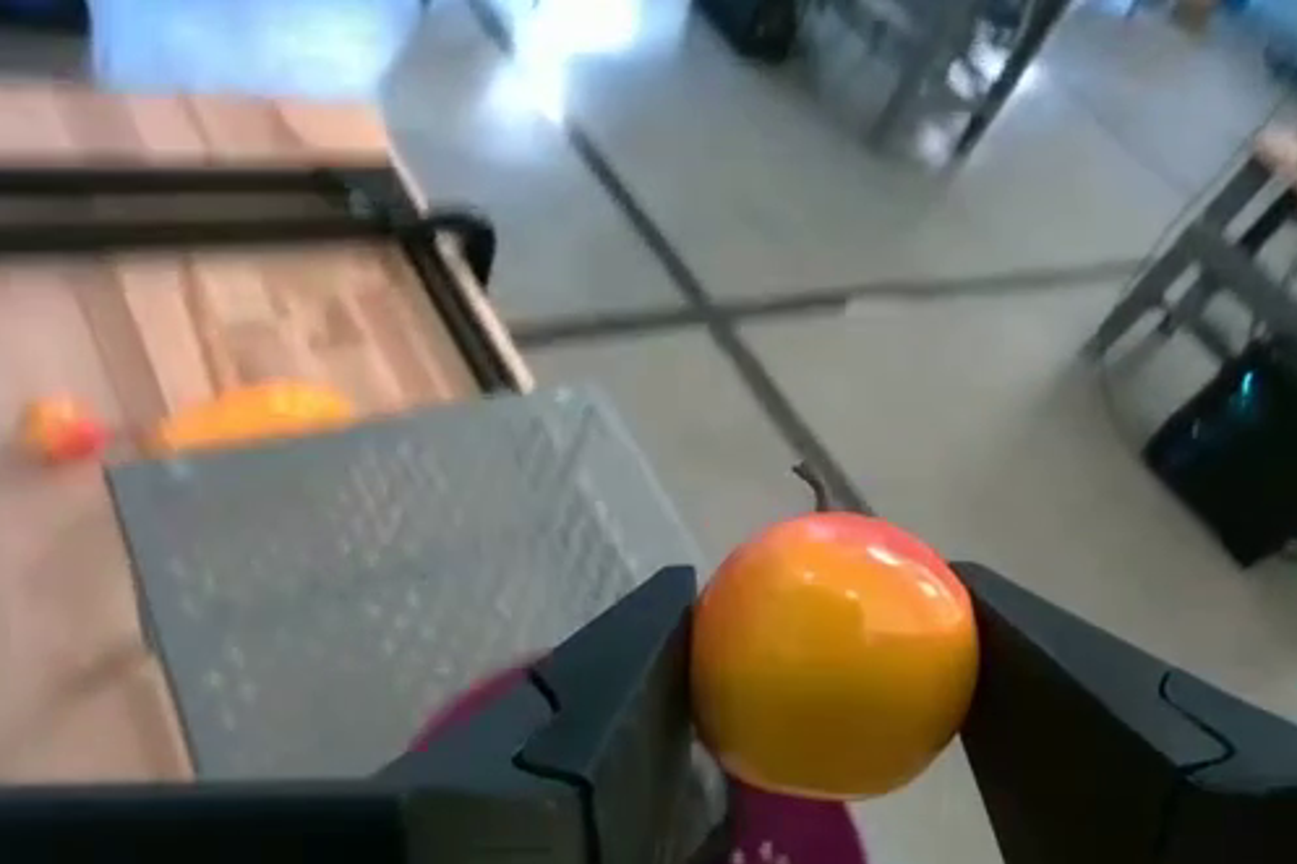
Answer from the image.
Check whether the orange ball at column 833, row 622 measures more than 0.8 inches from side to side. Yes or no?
Yes
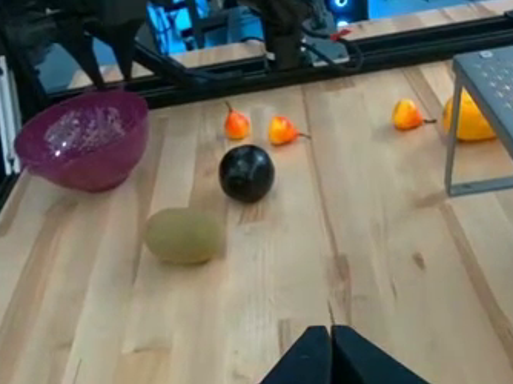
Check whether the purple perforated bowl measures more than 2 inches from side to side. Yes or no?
Yes
